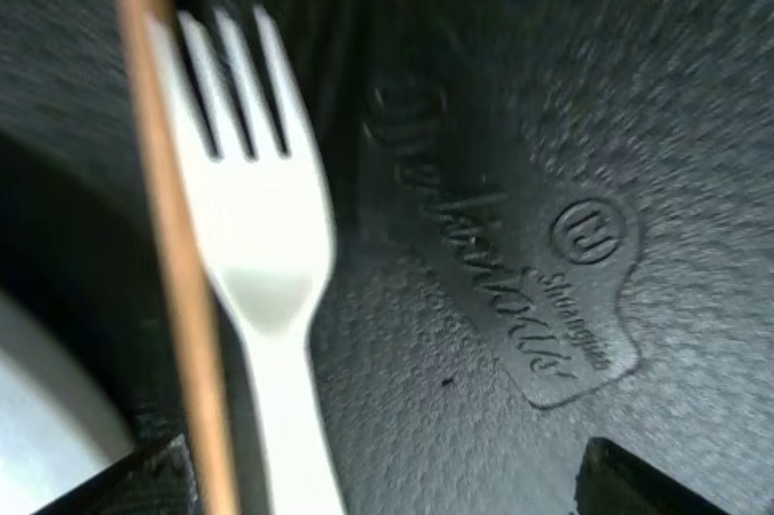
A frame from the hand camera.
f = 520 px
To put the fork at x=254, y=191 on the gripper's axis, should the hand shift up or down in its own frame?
In the tool frame, pointing straight at the fork at x=254, y=191 requires the gripper to move up.
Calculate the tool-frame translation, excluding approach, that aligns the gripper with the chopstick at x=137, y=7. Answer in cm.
The sideways and vertical offset from the gripper's axis to the chopstick at x=137, y=7 is 4.1cm left and 7.5cm up.
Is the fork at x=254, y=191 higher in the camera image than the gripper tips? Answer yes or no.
Yes.
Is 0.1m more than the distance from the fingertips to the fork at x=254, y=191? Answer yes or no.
Yes.
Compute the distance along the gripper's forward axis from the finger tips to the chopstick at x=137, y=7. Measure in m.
The axial distance from the jaws to the chopstick at x=137, y=7 is 0.025m.
